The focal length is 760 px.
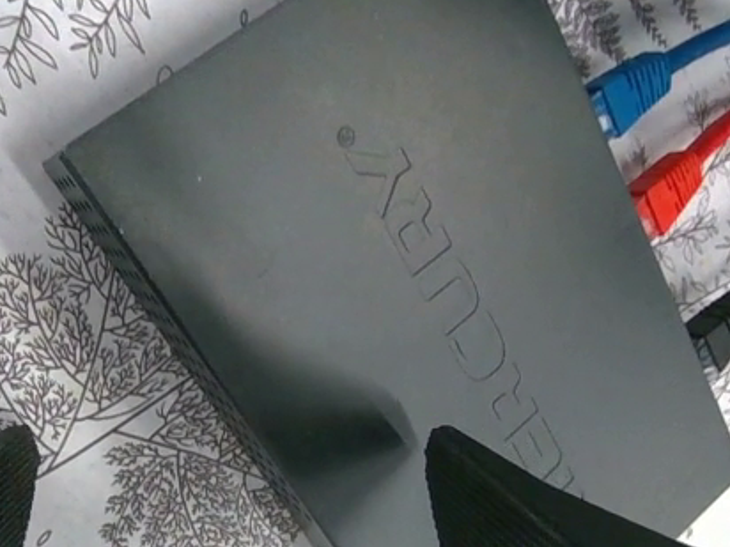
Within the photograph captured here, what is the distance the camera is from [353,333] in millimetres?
149

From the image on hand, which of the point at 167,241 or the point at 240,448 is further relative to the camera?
the point at 240,448

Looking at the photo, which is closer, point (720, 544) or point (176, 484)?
point (176, 484)

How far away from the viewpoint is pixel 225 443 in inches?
6.42

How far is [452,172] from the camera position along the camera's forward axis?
15.6cm

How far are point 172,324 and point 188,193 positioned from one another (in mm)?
24

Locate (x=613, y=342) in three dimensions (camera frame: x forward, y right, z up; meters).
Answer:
(0.182, 0.055, -0.016)

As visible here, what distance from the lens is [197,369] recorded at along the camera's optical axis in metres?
0.14

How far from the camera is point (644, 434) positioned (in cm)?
18.9

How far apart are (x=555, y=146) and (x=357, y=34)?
51 mm

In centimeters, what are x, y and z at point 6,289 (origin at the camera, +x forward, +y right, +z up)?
(13.8, -6.9, -0.3)

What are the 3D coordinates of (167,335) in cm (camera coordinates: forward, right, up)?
(14.8, -4.0, -1.2)

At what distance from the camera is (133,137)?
12.4 cm

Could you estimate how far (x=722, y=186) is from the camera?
0.767 feet

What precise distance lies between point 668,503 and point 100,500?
0.450 feet

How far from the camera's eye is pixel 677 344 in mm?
192

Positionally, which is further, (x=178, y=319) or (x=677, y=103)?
(x=677, y=103)

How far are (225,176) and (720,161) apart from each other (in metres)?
0.16

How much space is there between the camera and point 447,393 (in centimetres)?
16.1

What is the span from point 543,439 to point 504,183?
0.189ft

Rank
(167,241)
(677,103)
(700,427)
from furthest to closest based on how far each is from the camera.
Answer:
(677,103) > (700,427) > (167,241)

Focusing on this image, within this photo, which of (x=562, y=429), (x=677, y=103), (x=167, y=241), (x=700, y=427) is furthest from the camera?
(x=677, y=103)
